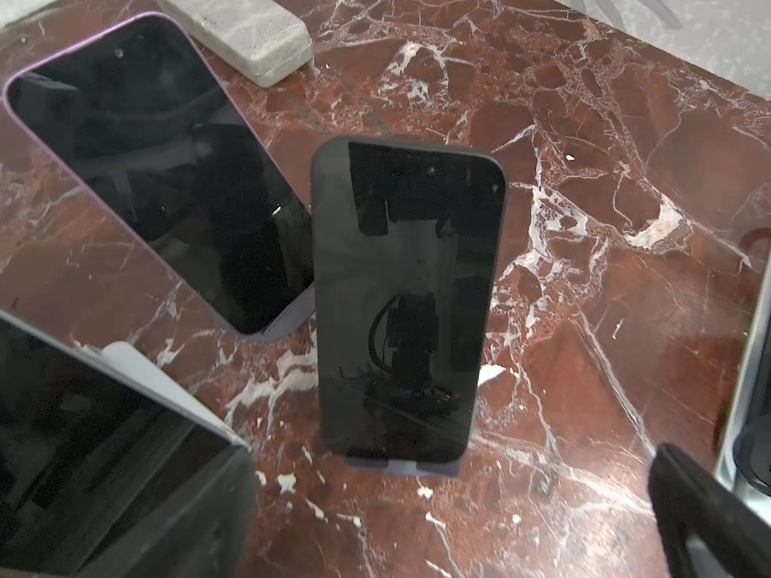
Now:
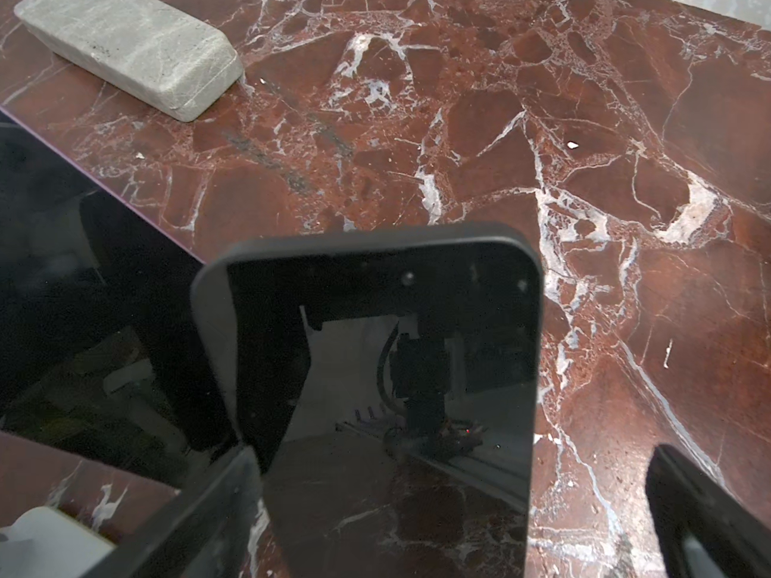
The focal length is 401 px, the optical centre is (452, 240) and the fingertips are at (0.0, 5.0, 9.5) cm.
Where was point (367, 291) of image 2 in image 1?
[408, 174]
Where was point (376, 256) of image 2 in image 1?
[416, 152]
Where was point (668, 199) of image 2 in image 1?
[641, 213]
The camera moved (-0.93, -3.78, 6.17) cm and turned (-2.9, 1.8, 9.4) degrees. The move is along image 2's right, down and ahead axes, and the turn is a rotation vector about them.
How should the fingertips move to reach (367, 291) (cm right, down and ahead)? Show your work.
In image 1: (408, 174)
Lens distortion: small
Without the rotation = (408, 174) rotated by (2.9, -1.8, -9.4) degrees = (383, 162)
Shift in y = 162 - 291 = -129 px
Pixels from centre = 162 - 240 = -78 px
Depth = (focal length × move down - pixels from centre × move ahead) / shift = (401 × (-3.78) - (-78) × 6.17) / (-129) = (-1515.78 - (-481.26)) / (-129) = -1034.52 / (-129) = 8.0 cm
Right of the camera = (x - centre x) × depth / focal length = (367 - 452) × 8.0 / 401 = -1.7 cm
Down from the camera = (y - centre y) × depth / focal length = (291 - 240) × 8.0 / 401 = 1.0 cm
Offset = (right, down, depth) - fingertips = (-1.7, 1.0, 8.0) - (0.0, 5.0, 9.5) = (-1.7, -4.0, -1.5) cm
Is that point where the fingertips would close? no
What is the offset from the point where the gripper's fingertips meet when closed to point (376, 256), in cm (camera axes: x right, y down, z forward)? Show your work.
In image 1: (416, 152)
Lens distortion: small, but non-square pixels can throw off triangulation
Estimated depth ≈ 7.6 cm
Right of the camera = (x - centre x) × depth / focal length = (376 - 452) × 7.6 / 401 = -1.4 cm
Down from the camera = (y - centre y) × depth / focal length = (256 - 240) × 7.6 / 401 = 0.3 cm
Offset = (right, down, depth) - fingertips = (-1.4, 0.3, 7.6) - (0.0, 5.0, 9.5) = (-1.4, -4.7, -1.9) cm
Is that point where the fingertips would close? no
